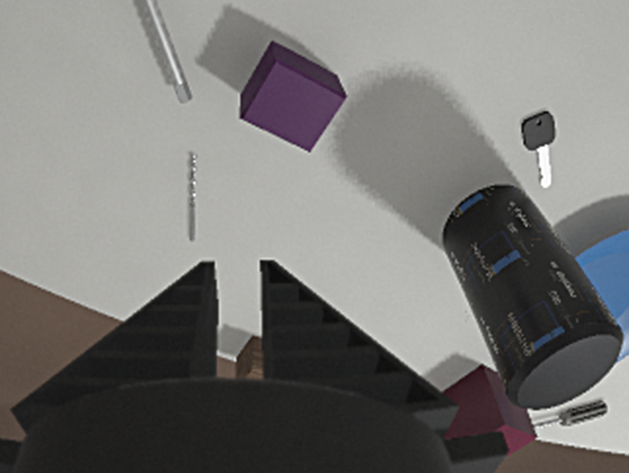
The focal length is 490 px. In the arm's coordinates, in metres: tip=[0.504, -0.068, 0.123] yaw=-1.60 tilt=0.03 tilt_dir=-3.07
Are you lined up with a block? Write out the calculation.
Block: at (292, 96)
Spot straight below the gripper: (242, 100)
Gap right in the image ≈ 0.023 m
Gap up in the image ≈ 0.015 m
Image right, in the arm's axes = (cos(yaw), sin(yaw)) = (cos(-1.60), sin(-1.60)) = (-0.029, -1.000)
Image up, in the arm's axes = (-sin(yaw), cos(yaw)) = (1.000, -0.029)
Move = gap right · image right + gap up · image up = 0.023 · (-0.029, -1.000) + 0.015 · (1.000, -0.029) = (0.014, -0.023) m
Goal = tip + move = (0.504, -0.068) + (0.014, -0.023) = (0.518, -0.091) m
Distance to move = √(0.014² + (-0.023)²) = 0.027 m
Lined up (within 0.02 m)? 0.027 ≥ 0.02, so no
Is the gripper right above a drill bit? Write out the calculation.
Drill bit: at (192, 204)
Spot straight below the gripper: (242, 100)
Gap right in the image ≈ -0.031 m
Gap up in the image ≈ -0.061 m
Image right, in the arm's axes = (cos(yaw), sin(yaw)) = (cos(-1.60), sin(-1.60)) = (-0.029, -1.000)
Image up, in the arm's axes = (-sin(yaw), cos(yaw)) = (1.000, -0.029)
Move = gap right · image right + gap up · image up = -0.031 · (-0.029, -1.000) + (-0.061) · (1.000, -0.029) = (-0.060, 0.033) m
Goal = tip + move = (0.504, -0.068) + (-0.060, 0.033) = (0.444, -0.035) m
Distance to move = √((-0.060)² + 0.033²) = 0.068 m
Lined up (within 0.02 m)? 0.068 ≥ 0.02, so no
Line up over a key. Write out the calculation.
Key: at (540, 141)
Spot straight below the gripper: (242, 100)
Gap right in the image ≈ 0.174 m
Gap up in the image ≈ -0.023 m
Image right, in the arm's axes = (cos(yaw), sin(yaw)) = (cos(-1.60), sin(-1.60)) = (-0.029, -1.000)
Image up, in the arm's axes = (-sin(yaw), cos(yaw)) = (1.000, -0.029)
Move = gap right · image right + gap up · image up = 0.174 · (-0.029, -1.000) + (-0.023) · (1.000, -0.029) = (-0.028, -0.173) m
Goal = tip + move = (0.504, -0.068) + (-0.028, -0.173) = (0.476, -0.241) m
Distance to move = √((-0.028)² + (-0.173)²) = 0.175 m
Lined up to begin with (within 0.02 m)? 0.175 ≥ 0.02, so no
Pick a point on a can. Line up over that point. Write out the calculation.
Can: at (530, 300)
Spot straight below the gripper: (242, 100)
Gap right in the image ≈ 0.132 m
Gap up in the image ≈ -0.059 m
Image right, in the arm's axes = (cos(yaw), sin(yaw)) = (cos(-1.60), sin(-1.60)) = (-0.029, -1.000)
Image up, in the arm's axes = (-sin(yaw), cos(yaw)) = (1.000, -0.029)
Move = gap right · image right + gap up · image up = 0.132 · (-0.029, -1.000) + (-0.059) · (1.000, -0.029) = (-0.063, -0.130) m
Goal = tip + move = (0.504, -0.068) + (-0.063, -0.130) = (0.441, -0.198) m
Distance to move = √((-0.063)² + (-0.130)²) = 0.144 m
Lined up to begin with (within 0.02 m)? 0.144 ≥ 0.02, so no
